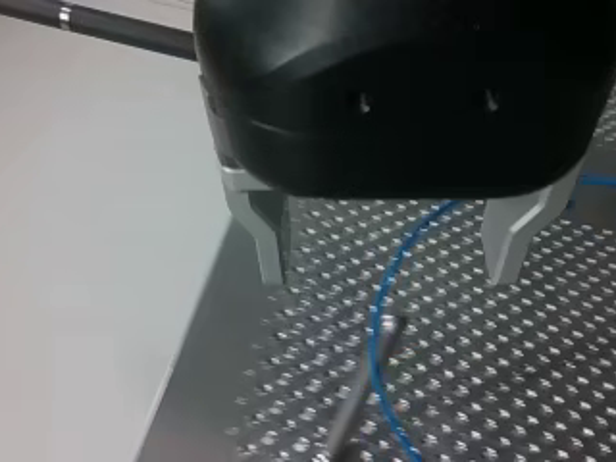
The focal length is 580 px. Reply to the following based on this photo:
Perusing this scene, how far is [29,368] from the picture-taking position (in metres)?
0.374

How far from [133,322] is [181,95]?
272mm

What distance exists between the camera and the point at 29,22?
0.641m

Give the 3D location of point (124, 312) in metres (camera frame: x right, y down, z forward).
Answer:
(-0.125, 0.056, 0.408)

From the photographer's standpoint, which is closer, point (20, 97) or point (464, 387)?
point (464, 387)

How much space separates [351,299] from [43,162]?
0.911ft

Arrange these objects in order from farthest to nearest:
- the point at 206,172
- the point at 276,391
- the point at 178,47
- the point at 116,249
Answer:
1. the point at 178,47
2. the point at 206,172
3. the point at 116,249
4. the point at 276,391

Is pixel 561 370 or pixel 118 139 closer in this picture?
pixel 561 370

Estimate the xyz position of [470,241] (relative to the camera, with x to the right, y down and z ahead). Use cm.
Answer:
(13.7, 0.9, 48.6)

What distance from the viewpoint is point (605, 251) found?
0.499 meters

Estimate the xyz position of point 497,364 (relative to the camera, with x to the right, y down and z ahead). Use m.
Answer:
(0.137, 0.097, 0.413)

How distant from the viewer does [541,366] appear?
416 mm

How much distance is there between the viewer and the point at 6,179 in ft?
1.571

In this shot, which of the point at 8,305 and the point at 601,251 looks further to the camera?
the point at 601,251

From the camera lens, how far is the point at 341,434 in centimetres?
32.7

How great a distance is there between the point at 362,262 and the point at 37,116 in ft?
1.042

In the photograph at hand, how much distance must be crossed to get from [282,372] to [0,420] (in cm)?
16.7

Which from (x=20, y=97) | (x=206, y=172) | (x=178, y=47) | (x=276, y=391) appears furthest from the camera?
(x=178, y=47)

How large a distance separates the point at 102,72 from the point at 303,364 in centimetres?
37.4

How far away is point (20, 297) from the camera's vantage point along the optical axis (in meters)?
0.408

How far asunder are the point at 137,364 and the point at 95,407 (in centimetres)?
3.5

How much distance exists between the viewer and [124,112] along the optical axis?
55.8cm

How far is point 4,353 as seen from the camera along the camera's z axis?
379 mm
